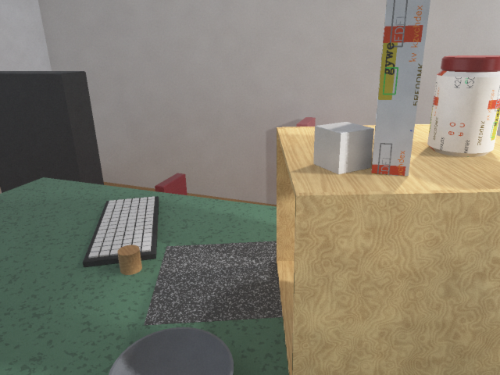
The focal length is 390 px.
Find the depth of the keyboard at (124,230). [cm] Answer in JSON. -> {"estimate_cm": 81.5}
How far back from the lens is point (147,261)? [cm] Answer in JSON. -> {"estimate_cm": 72.5}
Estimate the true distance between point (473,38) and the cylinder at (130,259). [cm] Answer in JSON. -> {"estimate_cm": 258.2}
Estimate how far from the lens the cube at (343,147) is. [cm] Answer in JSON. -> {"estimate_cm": 38.6}
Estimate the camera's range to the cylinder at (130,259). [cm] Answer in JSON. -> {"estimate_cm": 67.3}
